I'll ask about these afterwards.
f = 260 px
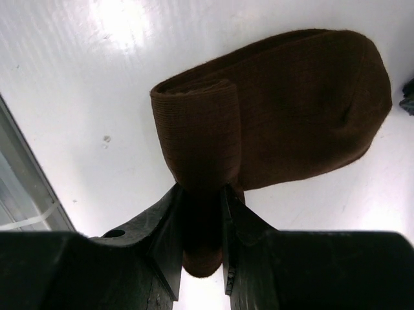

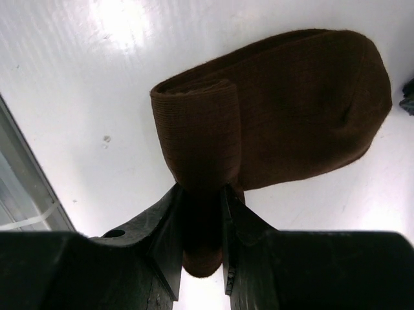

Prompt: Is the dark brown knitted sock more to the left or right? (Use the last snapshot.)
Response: right

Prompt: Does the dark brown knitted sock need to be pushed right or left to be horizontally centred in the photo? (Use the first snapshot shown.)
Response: left

